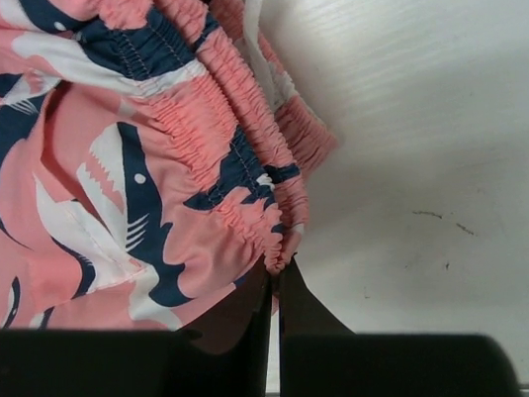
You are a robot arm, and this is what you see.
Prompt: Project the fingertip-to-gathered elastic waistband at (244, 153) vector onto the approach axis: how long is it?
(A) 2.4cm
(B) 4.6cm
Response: A

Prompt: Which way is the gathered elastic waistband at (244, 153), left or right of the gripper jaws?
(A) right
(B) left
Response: B

